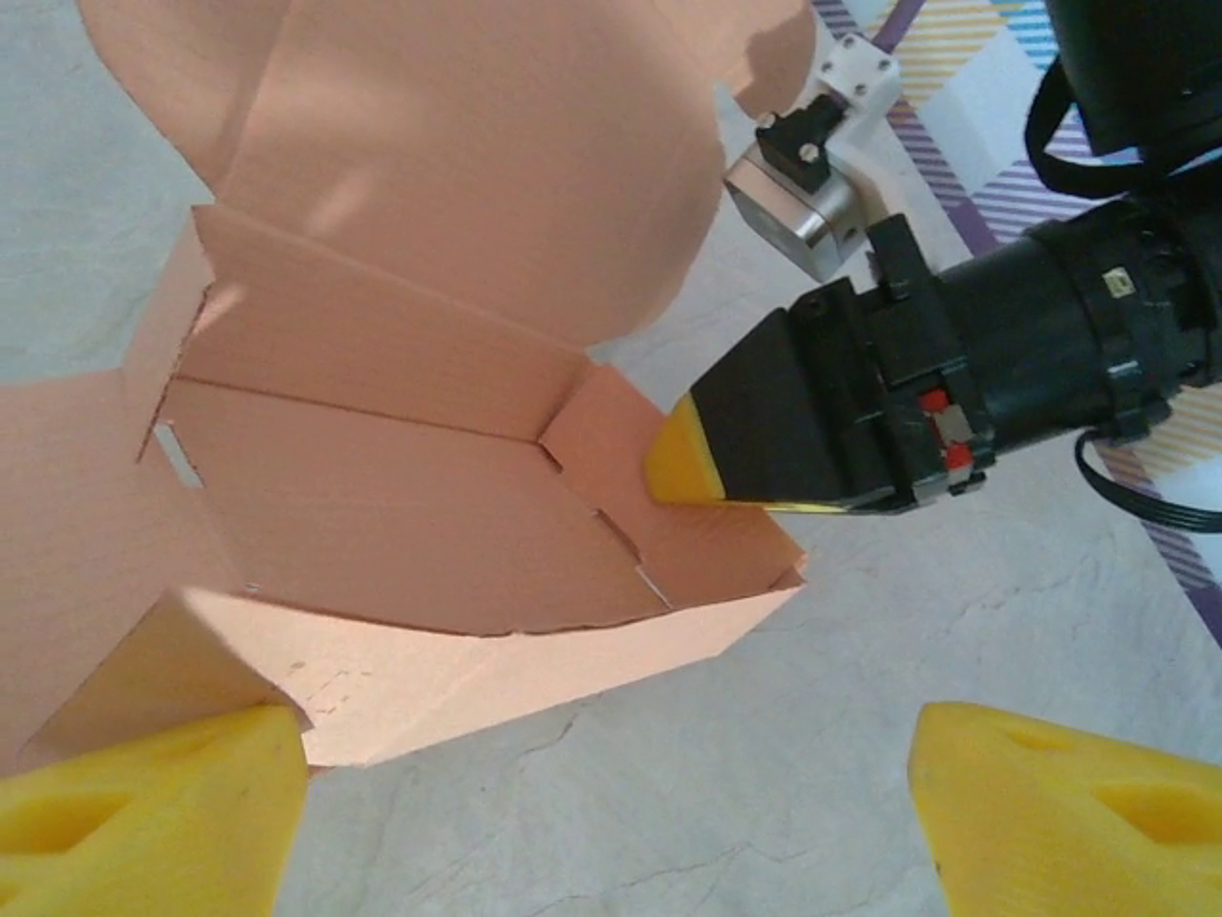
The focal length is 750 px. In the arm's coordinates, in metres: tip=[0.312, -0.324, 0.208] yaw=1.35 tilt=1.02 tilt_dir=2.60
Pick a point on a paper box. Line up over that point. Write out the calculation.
Paper box: at (417, 539)
Spot straight below the gripper: (343, 812)
Offset right in the image ≈ -0.008 m (as if seen from straight overhead; perspective puts the point's pixel right of the landing spot)
Offset up in the image ≈ 0.058 m
Image right, in the arm's axes = (cos(yaw), sin(yaw)) = (cos(1.35), sin(1.35)) = (0.219, 0.976)
Image up, in the arm's axes = (-sin(yaw), cos(yaw)) = (-0.976, 0.219)
Move = offset right · image right + offset up · image up = -0.008 · (0.219, 0.976) + 0.058 · (-0.976, 0.219) = (-0.058, 0.005) m
Target = tip + move = (0.312, -0.324) + (-0.058, 0.005) = (0.254, -0.319) m
Distance to move = √((-0.058)² + 0.005²) = 0.058 m
Lined up before moving (within 0.02 m)? 0.058 ≥ 0.02, so no
